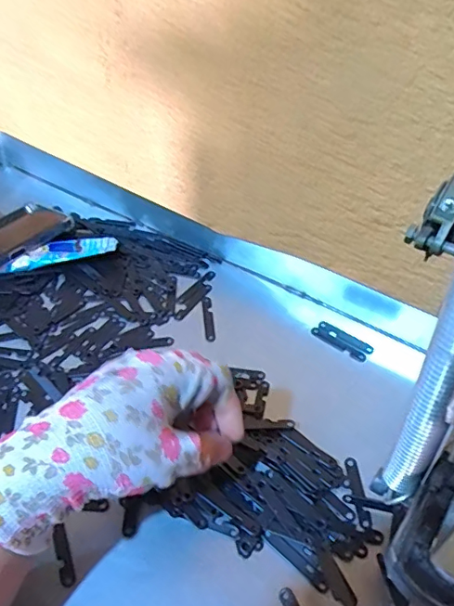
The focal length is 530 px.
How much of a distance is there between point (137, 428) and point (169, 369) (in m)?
0.036

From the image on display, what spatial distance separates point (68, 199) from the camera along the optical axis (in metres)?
0.598

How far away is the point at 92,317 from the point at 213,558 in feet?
0.774

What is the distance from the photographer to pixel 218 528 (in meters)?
0.325

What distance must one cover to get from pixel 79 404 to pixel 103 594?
0.129m

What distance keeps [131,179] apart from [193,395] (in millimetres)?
1457

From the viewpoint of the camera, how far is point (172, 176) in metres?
1.563

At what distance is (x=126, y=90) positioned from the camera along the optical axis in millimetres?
1490

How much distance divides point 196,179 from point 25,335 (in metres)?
1.137

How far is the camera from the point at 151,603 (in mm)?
295

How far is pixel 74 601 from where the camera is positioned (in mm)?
292

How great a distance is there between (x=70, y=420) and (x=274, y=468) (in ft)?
0.513

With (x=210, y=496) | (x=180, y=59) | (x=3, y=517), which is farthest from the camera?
(x=180, y=59)

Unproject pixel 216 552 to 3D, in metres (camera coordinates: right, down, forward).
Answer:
(-0.007, 0.158, 0.315)

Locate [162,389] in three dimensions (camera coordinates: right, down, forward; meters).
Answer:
(-0.033, 0.046, 0.269)

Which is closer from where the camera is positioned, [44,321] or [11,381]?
[11,381]

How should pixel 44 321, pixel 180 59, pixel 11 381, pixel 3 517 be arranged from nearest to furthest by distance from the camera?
pixel 3 517, pixel 11 381, pixel 44 321, pixel 180 59

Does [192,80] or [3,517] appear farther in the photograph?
[192,80]

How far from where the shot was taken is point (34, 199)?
60.2 cm

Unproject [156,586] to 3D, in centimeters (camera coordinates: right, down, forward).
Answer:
(-4.3, 17.4, 30.2)

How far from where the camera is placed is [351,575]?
30.5 centimetres

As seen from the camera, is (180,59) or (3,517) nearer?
(3,517)

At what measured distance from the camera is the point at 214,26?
4.164 ft
